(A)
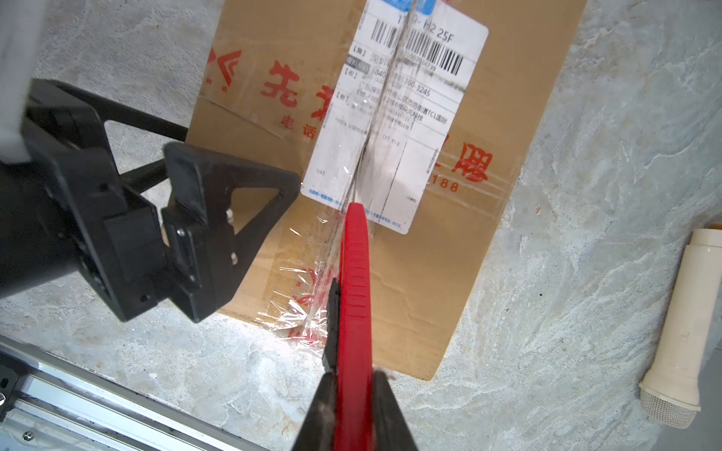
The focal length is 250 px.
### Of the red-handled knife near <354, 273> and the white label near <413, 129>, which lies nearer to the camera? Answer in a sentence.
Between the red-handled knife near <354, 273> and the white label near <413, 129>, the lens is nearest to the red-handled knife.

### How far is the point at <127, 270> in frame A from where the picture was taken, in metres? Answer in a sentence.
The range from the camera to the point at <127, 270> in frame A is 0.095 m.

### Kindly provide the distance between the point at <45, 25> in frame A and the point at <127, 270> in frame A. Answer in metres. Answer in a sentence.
The distance separating the point at <45, 25> in frame A and the point at <127, 270> in frame A is roughly 0.325 m.

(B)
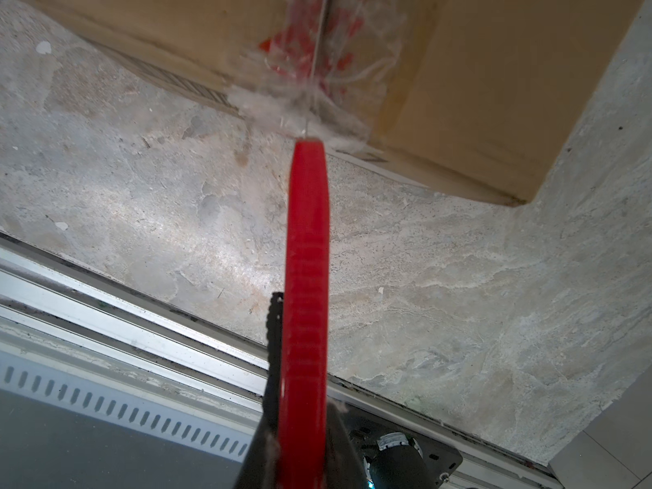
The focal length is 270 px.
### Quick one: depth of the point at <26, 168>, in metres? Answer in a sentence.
The depth at the point at <26, 168> is 0.179 m.

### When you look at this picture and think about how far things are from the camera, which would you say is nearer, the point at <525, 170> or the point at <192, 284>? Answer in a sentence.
Of the point at <192, 284> and the point at <525, 170>, the one nearer the lens is the point at <525, 170>.

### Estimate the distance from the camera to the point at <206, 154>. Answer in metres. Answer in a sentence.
The point at <206, 154> appears at a camera distance of 0.205 m.

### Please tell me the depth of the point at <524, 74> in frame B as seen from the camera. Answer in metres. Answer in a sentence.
The point at <524, 74> in frame B lies at roughly 0.113 m from the camera.

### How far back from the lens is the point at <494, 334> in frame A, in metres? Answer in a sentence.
From where the picture was taken, the point at <494, 334> in frame A is about 0.322 m away.

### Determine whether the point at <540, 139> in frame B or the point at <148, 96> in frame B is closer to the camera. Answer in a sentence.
Of the point at <540, 139> in frame B and the point at <148, 96> in frame B, nearest the camera position is the point at <540, 139> in frame B.

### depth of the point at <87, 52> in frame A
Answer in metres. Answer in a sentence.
Looking through the camera, the point at <87, 52> in frame A is about 0.248 m away.

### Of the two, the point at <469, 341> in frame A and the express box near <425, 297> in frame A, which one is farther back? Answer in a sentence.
Between the point at <469, 341> in frame A and the express box near <425, 297> in frame A, the object deeper in the scene is the point at <469, 341> in frame A.

